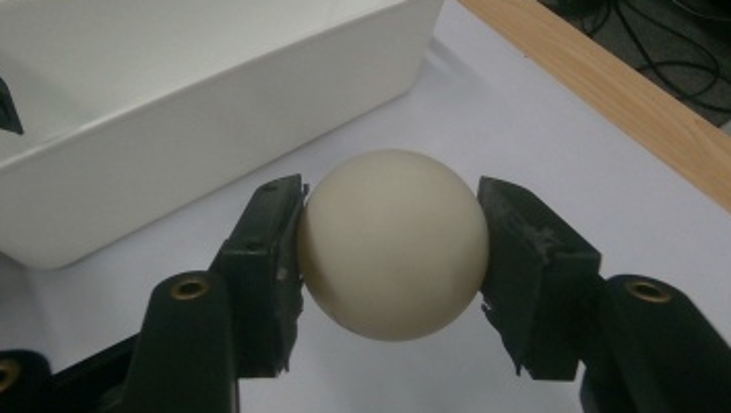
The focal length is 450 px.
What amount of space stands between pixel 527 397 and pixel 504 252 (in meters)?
0.178

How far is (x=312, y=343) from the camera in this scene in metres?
0.228

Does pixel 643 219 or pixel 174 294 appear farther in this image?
pixel 643 219

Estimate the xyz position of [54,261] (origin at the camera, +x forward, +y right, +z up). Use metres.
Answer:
(0.218, -0.156, -0.028)

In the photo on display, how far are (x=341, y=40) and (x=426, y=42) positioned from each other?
0.250ft

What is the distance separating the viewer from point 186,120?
0.651 ft

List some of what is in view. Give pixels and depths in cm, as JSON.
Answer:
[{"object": "bin", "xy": [164, 75], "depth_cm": 28.3}]

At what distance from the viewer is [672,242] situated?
0.934 feet

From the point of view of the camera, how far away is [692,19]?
1548 mm

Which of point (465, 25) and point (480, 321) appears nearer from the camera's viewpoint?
point (480, 321)

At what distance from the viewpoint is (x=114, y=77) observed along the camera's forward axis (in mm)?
261

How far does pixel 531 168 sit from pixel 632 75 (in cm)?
17.8

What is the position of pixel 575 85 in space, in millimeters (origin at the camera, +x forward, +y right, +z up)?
(382, 176, 102)

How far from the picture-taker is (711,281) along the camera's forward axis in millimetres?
274

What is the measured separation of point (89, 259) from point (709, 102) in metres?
1.625

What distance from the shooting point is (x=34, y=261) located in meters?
0.210

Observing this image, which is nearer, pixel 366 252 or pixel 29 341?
pixel 366 252

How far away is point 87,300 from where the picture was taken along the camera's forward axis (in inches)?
8.83
